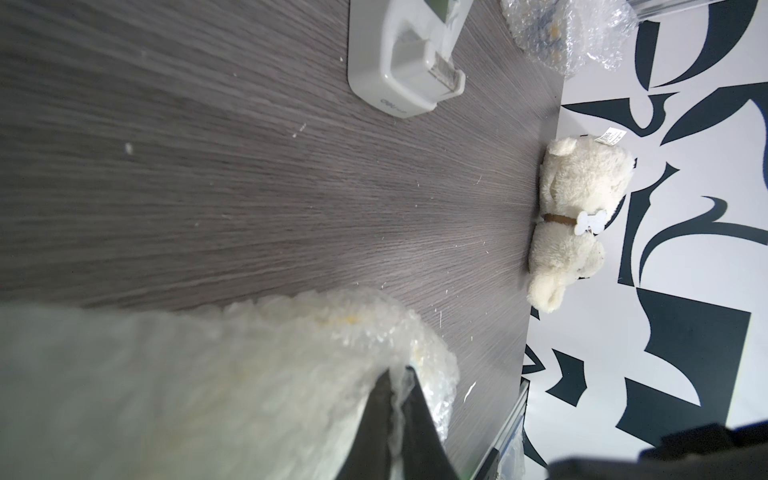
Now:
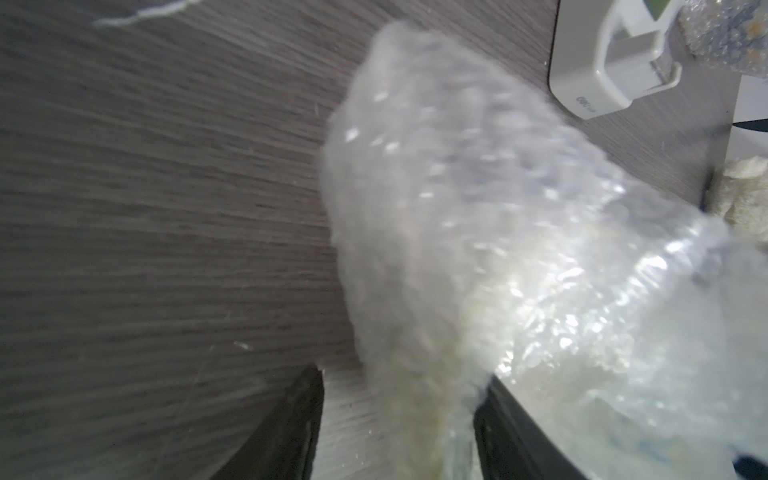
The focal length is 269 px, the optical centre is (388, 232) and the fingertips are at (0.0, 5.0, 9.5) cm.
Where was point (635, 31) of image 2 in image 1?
[424, 33]
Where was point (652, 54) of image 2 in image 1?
[425, 64]
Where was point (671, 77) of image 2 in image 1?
[456, 85]
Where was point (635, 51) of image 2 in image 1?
[413, 59]
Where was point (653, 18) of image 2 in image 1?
[441, 20]
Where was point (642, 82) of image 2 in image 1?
[433, 88]
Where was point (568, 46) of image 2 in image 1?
[359, 45]
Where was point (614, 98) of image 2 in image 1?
[415, 102]
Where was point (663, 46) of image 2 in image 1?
[435, 56]
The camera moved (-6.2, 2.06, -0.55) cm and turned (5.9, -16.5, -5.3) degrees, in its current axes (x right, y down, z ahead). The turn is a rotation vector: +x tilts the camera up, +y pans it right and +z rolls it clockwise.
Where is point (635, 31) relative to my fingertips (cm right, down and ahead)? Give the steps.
In image 1: (424, 33)
Lens distortion: small
Corrected for the turn = (424, 33) rotated by (-5.9, 16.5, 5.3) degrees = (521, 65)
Shift in x = 521 - 635 = -114 px
Pixels from centre = 521 - 388 = 133 px
Depth = (focal length * move right - pixels from centre * move ahead) / shift = (269 * (-6.2) - 133 * (-0.55)) / (-114) = (-1667.8 - (-73.15)) / (-114) = -1594.65 / (-114) = 14.0 cm
Right of the camera: about 12.9 cm
Down from the camera: about -9.9 cm
From the fingertips = (right, down, depth) - fingertips = (12.9, -9.9, 14.0) - (0.0, 5.0, 9.5) = (12.9, -14.9, 4.5) cm
Between the fingers? no
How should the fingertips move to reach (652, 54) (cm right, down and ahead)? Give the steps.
In image 1: (425, 64)
Lens distortion: small
Corrected for the turn = (425, 64) rotated by (-5.9, 16.5, 5.3) degrees = (520, 95)
Shift in x = 520 - 652 = -132 px
Pixels from centre = 520 - 388 = 132 px
Depth = (focal length * move right - pixels from centre * move ahead) / shift = (269 * (-6.2) - 132 * (-0.55)) / (-132) = (-1667.8 - (-72.6)) / (-132) = -1595.2 / (-132) = 12.1 cm
Right of the camera: about 11.9 cm
Down from the camera: about -7.6 cm
From the fingertips = (right, down, depth) - fingertips = (11.9, -7.6, 12.1) - (0.0, 5.0, 9.5) = (11.9, -12.6, 2.6) cm
Between the fingers? no
